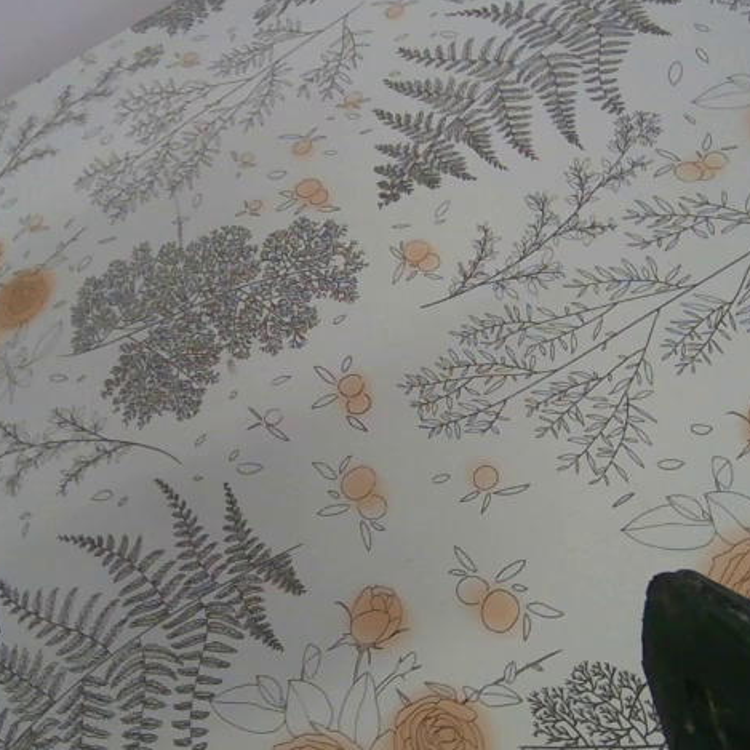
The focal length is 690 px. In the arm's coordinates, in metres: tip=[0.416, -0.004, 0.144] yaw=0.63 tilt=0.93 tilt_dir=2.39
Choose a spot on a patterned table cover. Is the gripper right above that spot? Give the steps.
Patterned table cover: at (259, 304)
Where the gripper would land: (426, 670)
Gap right in the picture ≈ -0.056 m
Gap up in the picture ≈ 0.137 m
Picture right, in the arm's axes = (cos(yaw), sin(yaw)) = (cos(0.63), sin(0.63)) = (0.808, 0.589)
Picture up, in the arm's axes = (-sin(yaw), cos(yaw)) = (-0.589, 0.808)
Move = gap right · picture right + gap up · picture up = -0.056 · (0.808, 0.589) + 0.137 · (-0.589, 0.808) = (-0.126, 0.078) m
New position = tip + move = (0.416, -0.004) + (-0.126, 0.078) = (0.290, 0.074) m
Distance to move = √((-0.126)² + 0.078²) = 0.148 m
Lined up (within 0.02 m)? 0.148 ≥ 0.02, so no
